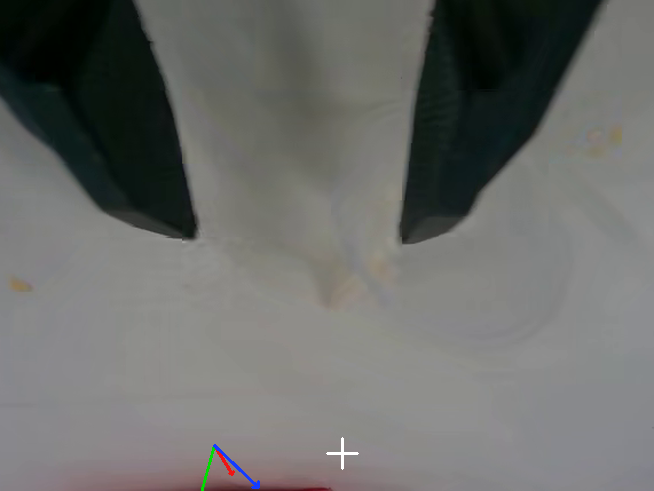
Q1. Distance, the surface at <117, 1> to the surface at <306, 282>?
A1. Approximately 0.116 m.

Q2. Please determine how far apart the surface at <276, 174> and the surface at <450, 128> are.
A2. That's roughly 0.067 m.

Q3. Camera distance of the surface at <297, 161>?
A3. Around 0.120 m.

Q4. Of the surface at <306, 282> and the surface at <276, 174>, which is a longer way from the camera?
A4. It would be the surface at <306, 282>.

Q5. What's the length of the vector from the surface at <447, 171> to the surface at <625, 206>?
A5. Estimated: 0.115 m.

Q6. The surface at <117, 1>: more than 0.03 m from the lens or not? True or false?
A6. true

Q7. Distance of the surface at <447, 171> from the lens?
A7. Looks like 0.069 m.

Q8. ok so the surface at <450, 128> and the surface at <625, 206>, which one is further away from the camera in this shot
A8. I'd go with the surface at <625, 206>.

